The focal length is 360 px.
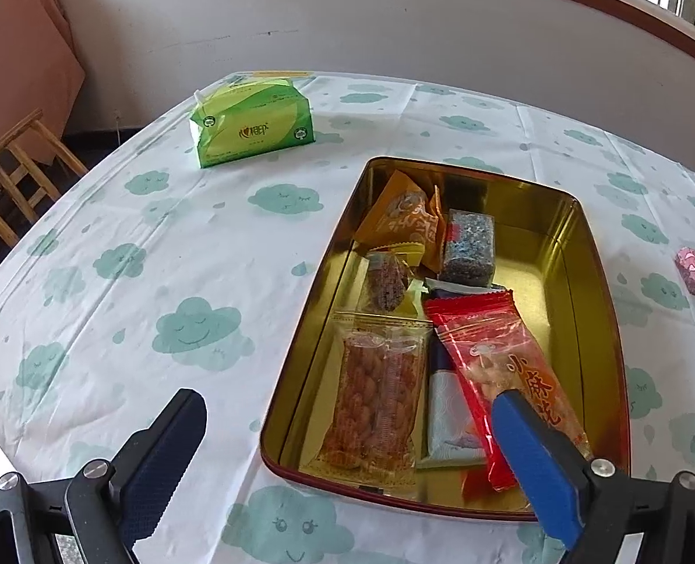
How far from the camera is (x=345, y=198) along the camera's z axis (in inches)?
12.61

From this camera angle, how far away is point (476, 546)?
0.457 ft

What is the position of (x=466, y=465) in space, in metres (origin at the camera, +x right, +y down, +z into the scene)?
(0.063, 0.098, 0.166)

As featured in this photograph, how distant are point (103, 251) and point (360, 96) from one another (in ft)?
1.345

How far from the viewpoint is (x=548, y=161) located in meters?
0.370

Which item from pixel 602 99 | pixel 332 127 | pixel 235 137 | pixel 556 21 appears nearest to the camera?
pixel 235 137

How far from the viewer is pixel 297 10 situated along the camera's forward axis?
40.09 inches

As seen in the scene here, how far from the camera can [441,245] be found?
9.66 inches

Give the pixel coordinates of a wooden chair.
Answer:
(11, 167)

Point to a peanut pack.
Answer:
(377, 397)

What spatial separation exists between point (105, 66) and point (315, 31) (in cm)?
129.6

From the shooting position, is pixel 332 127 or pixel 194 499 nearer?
pixel 194 499

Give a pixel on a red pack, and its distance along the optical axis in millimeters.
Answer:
(502, 368), 154 millimeters

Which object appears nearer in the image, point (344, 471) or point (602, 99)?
point (344, 471)

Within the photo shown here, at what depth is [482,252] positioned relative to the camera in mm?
233

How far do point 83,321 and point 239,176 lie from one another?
0.210 m

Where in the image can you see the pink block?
(694,272)

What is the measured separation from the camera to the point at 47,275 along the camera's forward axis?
0.277 m

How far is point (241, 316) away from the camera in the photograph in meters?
0.240

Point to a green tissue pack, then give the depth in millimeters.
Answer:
(253, 129), 352 millimeters

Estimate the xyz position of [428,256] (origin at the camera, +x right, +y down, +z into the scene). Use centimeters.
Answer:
(5.5, -1.8, 24.1)

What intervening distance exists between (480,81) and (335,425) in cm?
121.1
